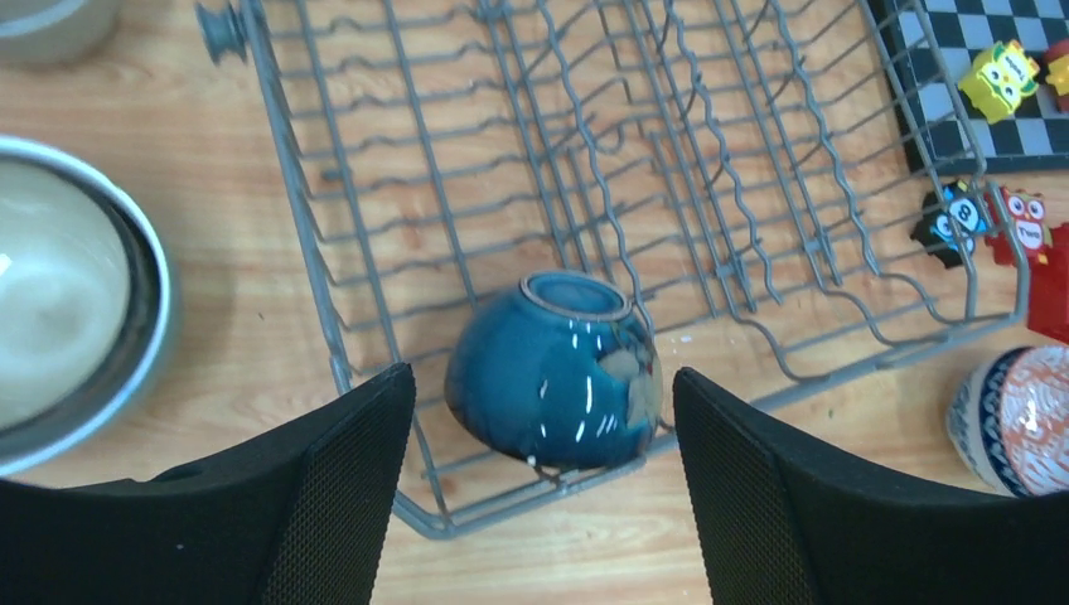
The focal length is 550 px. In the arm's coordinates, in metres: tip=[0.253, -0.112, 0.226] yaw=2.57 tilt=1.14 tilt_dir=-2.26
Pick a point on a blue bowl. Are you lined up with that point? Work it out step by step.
Blue bowl: pixel (555, 381)
Where the gripper would land if lowered vertically: (482, 405)
Offset right in the image ≈ 0.030 m
Offset up in the image ≈ 0.010 m
Image right, in the arm's axes = (cos(yaw), sin(yaw)) = (cos(2.57), sin(2.57)) = (-0.841, 0.541)
Image up, in the arm's axes = (-sin(yaw), cos(yaw)) = (-0.541, -0.841)
Move = offset right · image right + offset up · image up = 0.030 · (-0.841, 0.541) + 0.010 · (-0.541, -0.841) = (-0.031, 0.008) m
Target = tip + move = (0.253, -0.112) + (-0.031, 0.008) = (0.222, -0.104) m
Distance to move = √((-0.031)² + 0.008²) = 0.032 m
Lined up (within 0.02 m)? 0.032 ≥ 0.02, so no
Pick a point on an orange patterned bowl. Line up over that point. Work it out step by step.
Orange patterned bowl: pixel (1007, 415)
Where the gripper would land if lowered vertically: (482, 405)
Offset right in the image ≈ 0.367 m
Offset up in the image ≈ 0.006 m
Image right, in the arm's axes = (cos(yaw), sin(yaw)) = (cos(2.57), sin(2.57)) = (-0.841, 0.541)
Image up, in the arm's axes = (-sin(yaw), cos(yaw)) = (-0.541, -0.841)
Move = offset right · image right + offset up · image up = 0.367 · (-0.841, 0.541) + 0.006 · (-0.541, -0.841) = (-0.312, 0.194) m
Target = tip + move = (0.253, -0.112) + (-0.312, 0.194) = (-0.059, 0.082) m
Distance to move = √((-0.312)² + 0.194²) = 0.367 m
Already lined up (within 0.02 m)? 0.367 ≥ 0.02, so no
